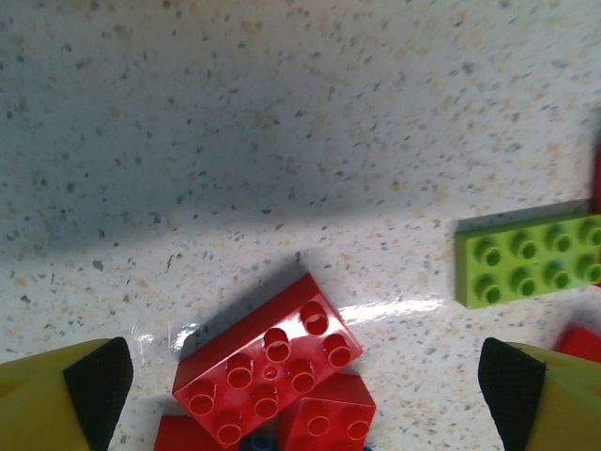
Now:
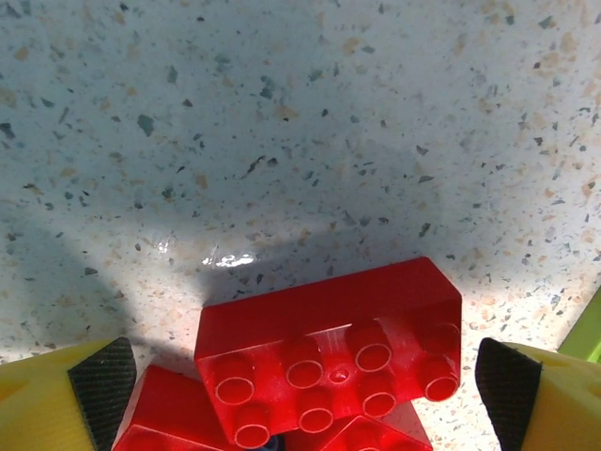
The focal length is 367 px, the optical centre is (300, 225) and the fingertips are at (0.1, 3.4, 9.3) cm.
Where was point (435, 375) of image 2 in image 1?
[331, 348]
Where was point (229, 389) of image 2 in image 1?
[202, 405]
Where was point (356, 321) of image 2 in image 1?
[267, 332]
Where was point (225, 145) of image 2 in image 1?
[147, 258]
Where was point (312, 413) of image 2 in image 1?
[261, 404]
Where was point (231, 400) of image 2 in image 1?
[204, 412]
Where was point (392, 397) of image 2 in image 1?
[309, 374]
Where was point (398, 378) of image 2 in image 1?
[309, 360]
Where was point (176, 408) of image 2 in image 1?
[184, 437]
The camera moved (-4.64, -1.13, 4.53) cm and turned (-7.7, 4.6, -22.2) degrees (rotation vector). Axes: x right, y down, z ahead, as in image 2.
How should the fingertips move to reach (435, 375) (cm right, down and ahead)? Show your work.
Same point in image 1: (331, 348)
Lens distortion: small
Without the rotation = (331, 348) rotated by (7.7, -4.6, 22.2) degrees = (264, 293)
Disparity in x = 264 - 435 = -171 px
Pixels from centre = 264 - 300 = -36 px
Depth = (focal length × move right - pixels from centre × move ahead) / disparity = (367 × (-4.64) - (-36) × 4.53) / (-171) = (-1702.88 - (-163.08)) / (-171) = -1539.8 / (-171) = 9.0 cm
Right of the camera = (x - centre x) × depth / focal length = (435 - 300) × 9.0 / 367 = 3.3 cm
Down from the camera = (y - centre y) × depth / focal length = (375 - 225) × 9.0 / 367 = 3.7 cm
Offset = (right, down, depth) - fingertips = (3.3, 3.7, 9.0) - (0.1, 3.4, 9.3) = (3.2, 0.3, -0.3) cm
Between the fingers? maybe
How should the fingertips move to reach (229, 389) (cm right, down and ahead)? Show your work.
Same point in image 1: (202, 405)
Lens distortion: small
Without the rotation = (202, 405) rotated by (7.7, -4.6, 22.2) degrees = (125, 299)
Disparity in x = 125 - 229 = -104 px
Pixels from centre = 125 - 300 = -175 px
Depth = (focal length × move right - pixels from centre × move ahead) / disparity = (367 × (-4.64) - (-175) × 4.53) / (-104) = (-1702.88 - (-792.75)) / (-104) = -910.13 / (-104) = 8.8 cm
Right of the camera = (x - centre x) × depth / focal length = (229 - 300) × 8.8 / 367 = -1.7 cm
Down from the camera = (y - centre y) × depth / focal length = (389 - 225) × 8.8 / 367 = 3.9 cm
Offset = (right, down, depth) - fingertips = (-1.7, 3.9, 8.8) - (0.1, 3.4, 9.3) = (-1.8, 0.5, -0.5) cm
Between the fingers? yes
